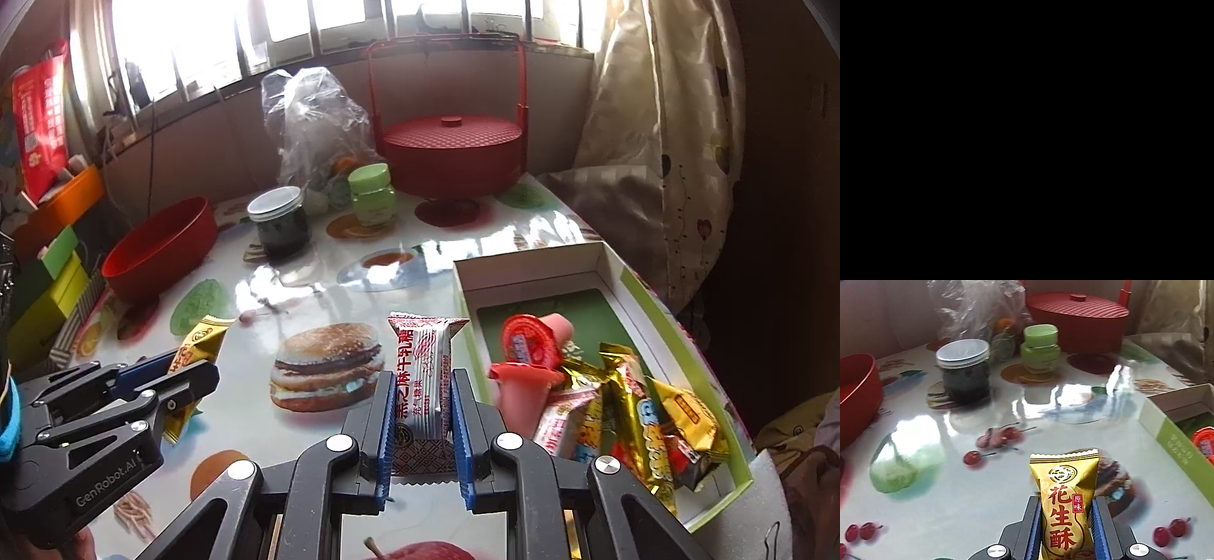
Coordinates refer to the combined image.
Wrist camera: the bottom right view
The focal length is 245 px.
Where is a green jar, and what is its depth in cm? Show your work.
Position in the image: (1040, 348)
Opposite edges: (1019, 350), (1060, 350)
Apparent size = 1060 - 1019 = 41 px
Physical size ≈ 6.1 cm
Depth = focal length * physical size / apparent size = 245 * 6.1 / 41 = 36.5 cm
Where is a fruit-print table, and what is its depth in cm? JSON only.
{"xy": [946, 513], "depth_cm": 18.9}
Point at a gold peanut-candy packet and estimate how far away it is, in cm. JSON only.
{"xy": [1065, 516], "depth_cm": 10.9}
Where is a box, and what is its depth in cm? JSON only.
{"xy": [1205, 477], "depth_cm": 21.9}
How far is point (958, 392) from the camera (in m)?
0.293
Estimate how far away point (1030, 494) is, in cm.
21.4
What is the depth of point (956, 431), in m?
0.259
